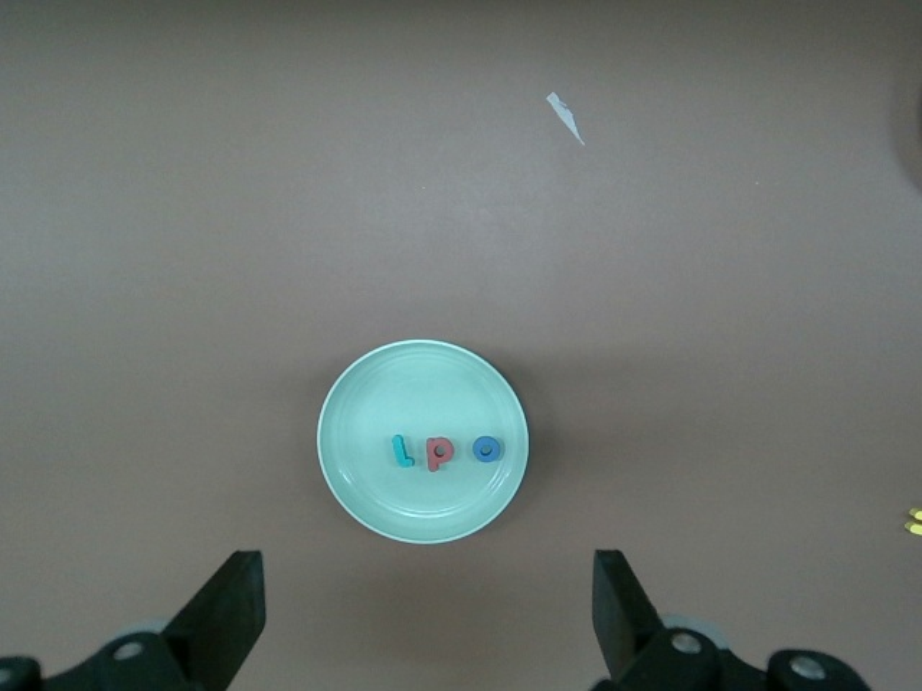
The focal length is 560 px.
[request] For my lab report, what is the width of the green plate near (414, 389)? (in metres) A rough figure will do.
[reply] About 0.20 metres across.
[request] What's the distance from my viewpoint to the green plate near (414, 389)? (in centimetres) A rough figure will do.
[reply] Close to 53 centimetres.
